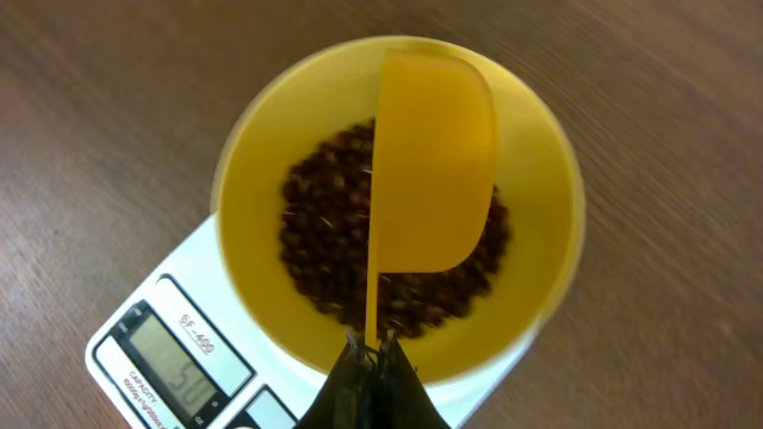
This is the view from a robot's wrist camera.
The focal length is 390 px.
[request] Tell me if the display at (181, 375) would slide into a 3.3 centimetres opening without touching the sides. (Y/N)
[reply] Y.
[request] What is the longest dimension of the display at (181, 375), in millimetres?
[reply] 49 millimetres.
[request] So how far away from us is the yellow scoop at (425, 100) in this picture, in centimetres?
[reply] 11.1 centimetres.
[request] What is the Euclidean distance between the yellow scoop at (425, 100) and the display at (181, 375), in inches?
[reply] 6.5 inches.
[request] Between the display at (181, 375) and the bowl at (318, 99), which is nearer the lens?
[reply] The bowl.
